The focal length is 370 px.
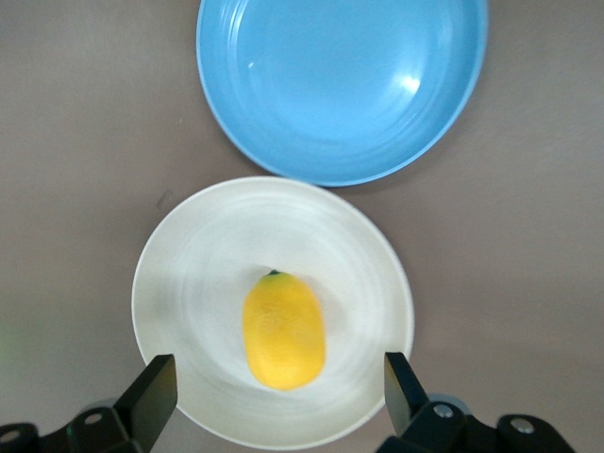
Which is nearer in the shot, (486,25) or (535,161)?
(486,25)

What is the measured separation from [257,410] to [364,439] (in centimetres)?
9.9

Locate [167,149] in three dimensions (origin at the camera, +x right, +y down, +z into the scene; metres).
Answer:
(-0.116, -0.067, 0.310)

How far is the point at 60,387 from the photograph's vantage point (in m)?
0.36

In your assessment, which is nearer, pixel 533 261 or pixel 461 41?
pixel 461 41

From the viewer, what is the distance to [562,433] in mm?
296

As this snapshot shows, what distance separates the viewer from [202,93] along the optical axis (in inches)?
11.72

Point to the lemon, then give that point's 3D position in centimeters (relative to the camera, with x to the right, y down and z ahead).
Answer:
(283, 330), at (-1.4, 7.1, 25.2)

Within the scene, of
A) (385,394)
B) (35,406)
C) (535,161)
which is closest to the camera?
(385,394)

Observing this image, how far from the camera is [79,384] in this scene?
0.36m

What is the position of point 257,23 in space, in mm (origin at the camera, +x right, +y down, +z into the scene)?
(-36, -155, 274)

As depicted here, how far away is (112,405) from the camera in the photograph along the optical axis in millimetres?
114

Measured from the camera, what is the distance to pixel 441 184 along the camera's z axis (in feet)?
0.93

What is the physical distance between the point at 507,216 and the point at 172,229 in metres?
0.26

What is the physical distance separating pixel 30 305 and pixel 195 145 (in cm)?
23.4

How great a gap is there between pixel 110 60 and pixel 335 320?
0.947 ft

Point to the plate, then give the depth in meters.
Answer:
(189, 274), 0.311 meters

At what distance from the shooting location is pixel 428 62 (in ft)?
0.86

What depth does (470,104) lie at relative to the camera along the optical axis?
0.27 metres
